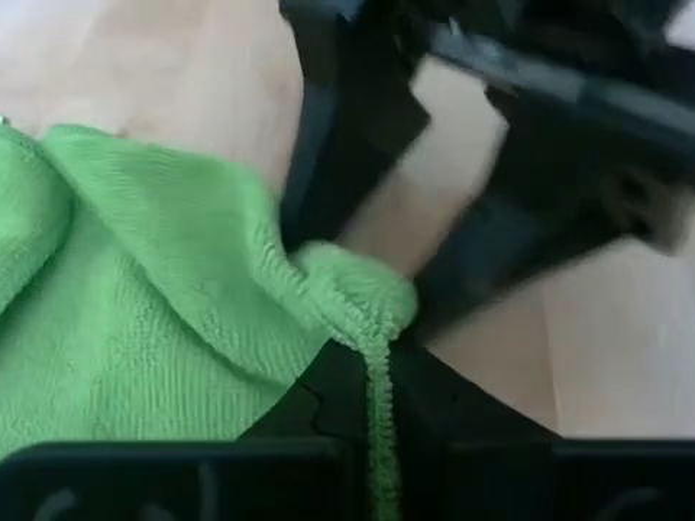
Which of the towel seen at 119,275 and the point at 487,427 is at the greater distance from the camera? the towel seen at 119,275
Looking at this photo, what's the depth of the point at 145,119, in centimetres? The depth is 16.9cm.
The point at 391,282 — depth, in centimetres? It's roughly 11.3cm from the lens.
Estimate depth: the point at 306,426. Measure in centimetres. Roughly 6.1cm from the viewpoint.
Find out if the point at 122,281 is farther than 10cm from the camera Yes.
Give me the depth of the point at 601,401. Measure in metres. Close to 0.123m.
